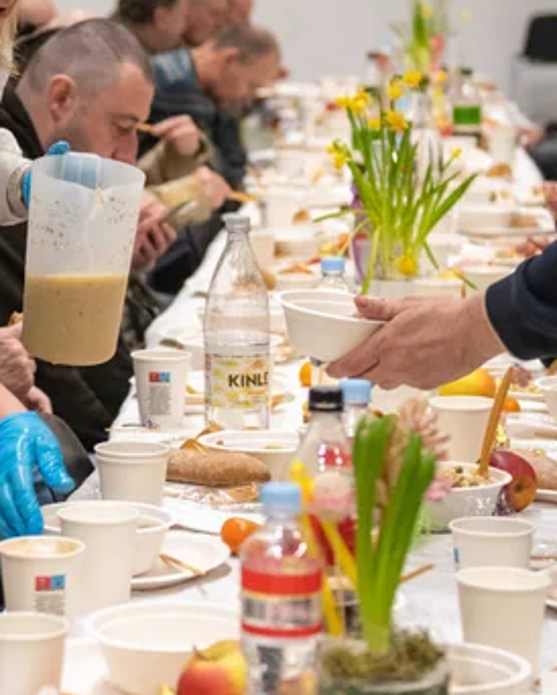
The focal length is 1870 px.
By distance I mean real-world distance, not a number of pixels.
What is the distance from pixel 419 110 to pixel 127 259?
9.64 feet

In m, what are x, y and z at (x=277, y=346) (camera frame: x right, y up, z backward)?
(0.00, 0.00, -3.09)

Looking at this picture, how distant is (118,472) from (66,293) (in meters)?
0.48

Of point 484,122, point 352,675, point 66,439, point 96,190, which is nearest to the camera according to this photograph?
point 352,675

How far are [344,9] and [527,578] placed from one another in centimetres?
928

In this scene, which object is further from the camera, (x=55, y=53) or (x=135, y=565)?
(x=55, y=53)

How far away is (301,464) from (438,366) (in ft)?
1.84

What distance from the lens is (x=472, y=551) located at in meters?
1.73

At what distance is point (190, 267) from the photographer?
228 inches

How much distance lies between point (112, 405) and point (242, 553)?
241 cm

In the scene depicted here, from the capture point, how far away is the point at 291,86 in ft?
31.1

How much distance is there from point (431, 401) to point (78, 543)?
2.32ft

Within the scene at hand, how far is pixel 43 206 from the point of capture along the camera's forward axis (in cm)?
247

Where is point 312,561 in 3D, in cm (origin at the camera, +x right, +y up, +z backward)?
(2, -15, -134)

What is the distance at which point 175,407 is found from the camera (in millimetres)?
2538

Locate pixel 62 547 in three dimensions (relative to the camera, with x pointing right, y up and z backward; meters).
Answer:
(-0.19, -0.18, -1.66)

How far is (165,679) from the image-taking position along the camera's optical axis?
1542 millimetres

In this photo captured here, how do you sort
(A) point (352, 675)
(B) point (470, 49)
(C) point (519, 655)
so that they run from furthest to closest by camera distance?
(B) point (470, 49) > (C) point (519, 655) > (A) point (352, 675)

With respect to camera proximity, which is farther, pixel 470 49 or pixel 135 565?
pixel 470 49

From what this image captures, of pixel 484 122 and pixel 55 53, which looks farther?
pixel 484 122

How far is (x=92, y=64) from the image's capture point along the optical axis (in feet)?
12.0

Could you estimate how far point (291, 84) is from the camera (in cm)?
1004

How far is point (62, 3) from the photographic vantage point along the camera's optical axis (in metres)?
10.5
